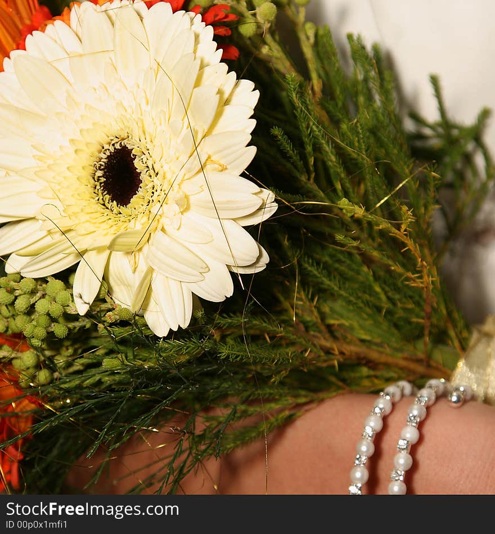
Find the true width of the dark brown flower center at (119, 175). Give it in cm.
1.4 cm

How much does the dark brown flower center at (119, 175) measure along its longest side (cm)?
2.1 cm

What's the z-distance of the pearl bracelet at (413, 426) from the camera (cm)?
31.2 cm

